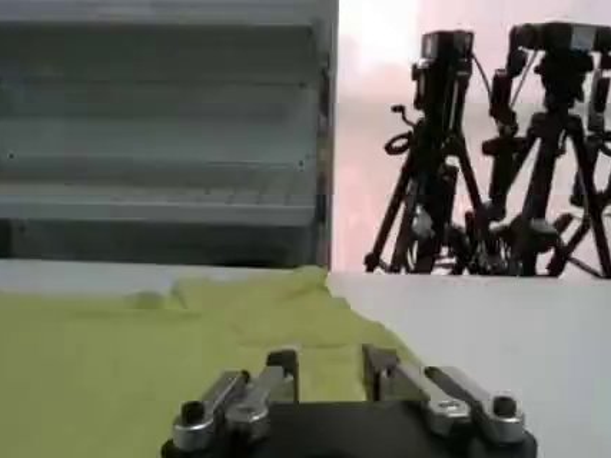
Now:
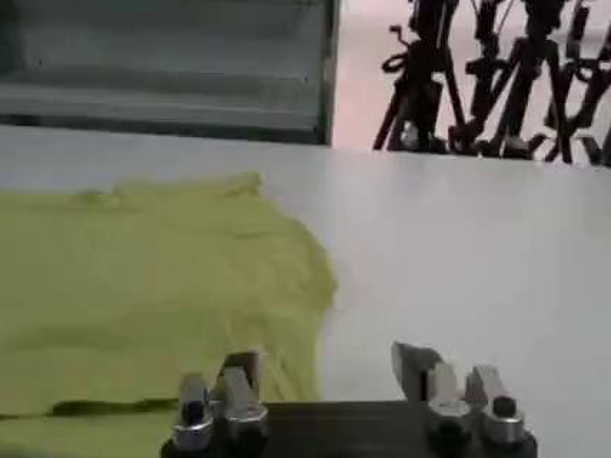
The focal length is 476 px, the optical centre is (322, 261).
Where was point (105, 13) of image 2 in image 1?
[81, 103]
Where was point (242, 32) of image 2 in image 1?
[230, 117]
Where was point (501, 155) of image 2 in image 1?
[527, 242]
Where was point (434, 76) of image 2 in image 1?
[447, 160]
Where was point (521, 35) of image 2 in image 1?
[540, 110]
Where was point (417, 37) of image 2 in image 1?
[422, 117]
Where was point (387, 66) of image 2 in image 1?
[390, 147]
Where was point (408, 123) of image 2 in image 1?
[419, 208]
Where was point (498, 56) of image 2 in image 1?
[517, 134]
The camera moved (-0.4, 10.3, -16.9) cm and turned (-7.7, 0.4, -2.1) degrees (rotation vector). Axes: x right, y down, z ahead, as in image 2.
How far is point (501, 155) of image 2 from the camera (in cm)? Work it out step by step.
Match in image 1: (527, 242)
Lens distortion: small
Without the rotation = (527, 242) rotated by (7.7, -0.4, 2.1) degrees = (528, 185)
Parallax in y = 185 − 155 = 30 px
Pixels from centre = 185 − 261 = -76 px
Depth = (focal length × move down − pixels from centre × move ahead) ÷ parallax = (476 × 10.3 − (-76) × (-16.9)) ÷ 30 = (4902.8 − 1284.4) ÷ 30 = 3618.4 ÷ 30 = 120.6 cm
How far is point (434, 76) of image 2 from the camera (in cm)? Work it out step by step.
Match in image 1: (447, 160)
Lens distortion: small
Without the rotation = (447, 160) rotated by (7.7, -0.4, 2.1) degrees = (453, 96)
Parallax in y = 96 − 76 = 20 px
Pixels from centre = 96 − 261 = -165 px
Depth = (focal length × move down − pixels from centre × move ahead) ÷ parallax = (476 × 10.3 − (-165) × (-16.9)) ÷ 20 = (4902.8 − 2788.5) ÷ 20 = 2114.3 ÷ 20 = 105.7 cm
